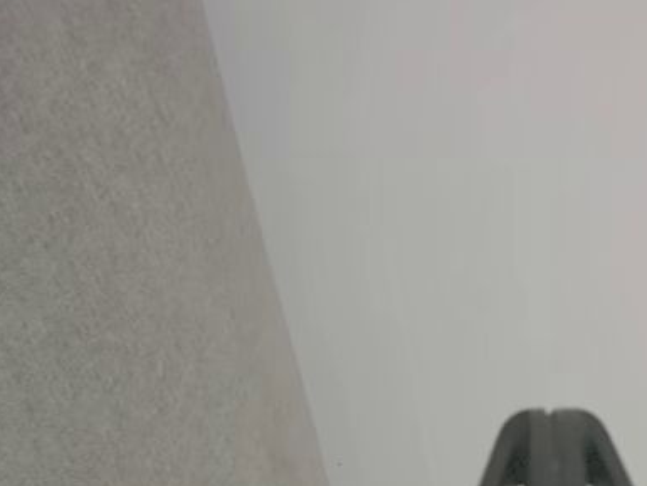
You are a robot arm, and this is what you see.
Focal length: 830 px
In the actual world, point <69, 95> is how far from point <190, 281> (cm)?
roughly 9.2 centimeters
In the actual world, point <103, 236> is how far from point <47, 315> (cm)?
roughly 4.0 centimeters
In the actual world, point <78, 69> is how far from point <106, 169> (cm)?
roughly 3.2 centimeters
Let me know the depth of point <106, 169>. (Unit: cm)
roughly 30.2 centimeters
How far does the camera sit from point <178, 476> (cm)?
roughly 32.4 centimeters
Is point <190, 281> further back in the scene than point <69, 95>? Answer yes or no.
yes
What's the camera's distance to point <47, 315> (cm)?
roughly 26.3 centimeters
